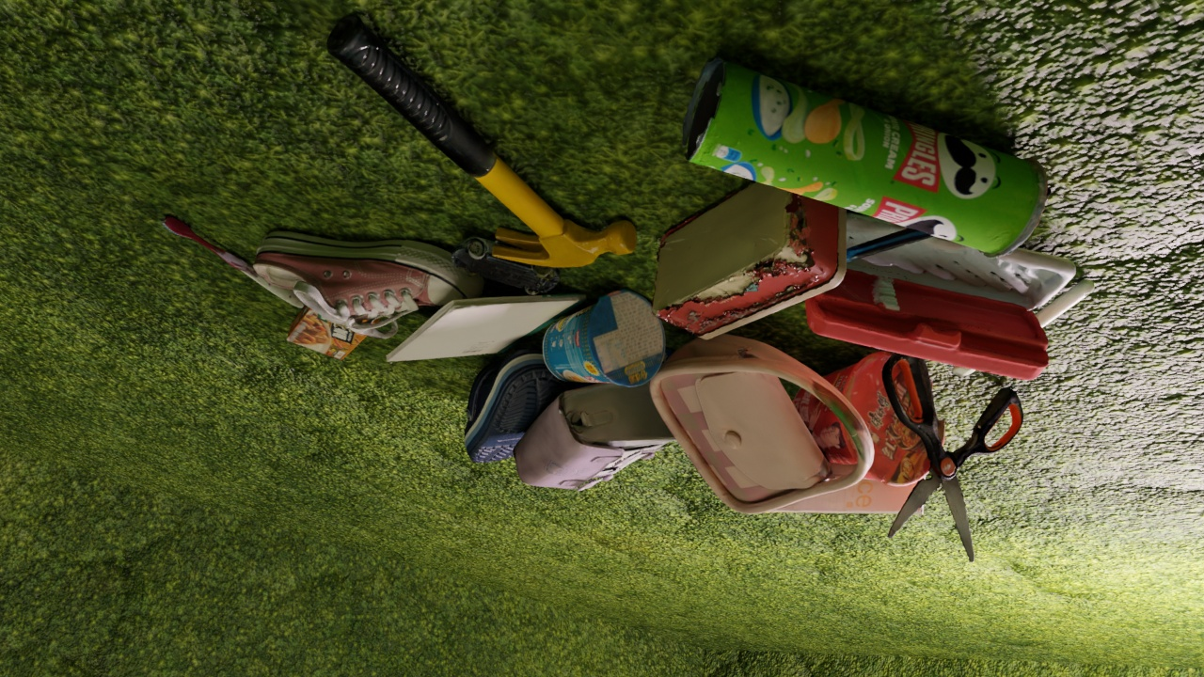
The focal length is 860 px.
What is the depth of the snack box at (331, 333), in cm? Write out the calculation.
Edges: (292, 321), (352, 350)
Physical size across the view: about 8.1 cm
Size in the image = sqrt((352 - 292)^2 + (350 - 321)^2) = 67 px
Depth = focal length * physical size / size in the image = 860 * 8.1 / 67 = 104.0 cm
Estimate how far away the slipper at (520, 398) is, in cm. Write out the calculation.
Edges: (541, 355), (466, 450)
Physical size across the view: about 15.2 cm
Size in the image = sqrt((541 - 466)^2 + (450 - 355)^2) = 121 px
Depth = focal length * physical size / size in the image = 860 * 15.2 / 121 = 108.0 cm
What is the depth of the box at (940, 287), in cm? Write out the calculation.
Edges: (804, 303), (1047, 354)
Physical size across the view: about 20.3 cm
Size in the image = sqrt((1047 - 804)^2 + (354 - 303)^2) = 248 px
Depth = focal length * physical size / size in the image = 860 * 20.3 / 248 = 70.4 cm
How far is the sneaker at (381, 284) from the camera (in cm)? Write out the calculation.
Edges: (250, 277), (480, 294)
Physical size across the view: about 23.4 cm
Size in the image = sqrt((480 - 250)^2 + (294 - 277)^2) = 231 px
Depth = focal length * physical size / size in the image = 860 * 23.4 / 231 = 87.1 cm
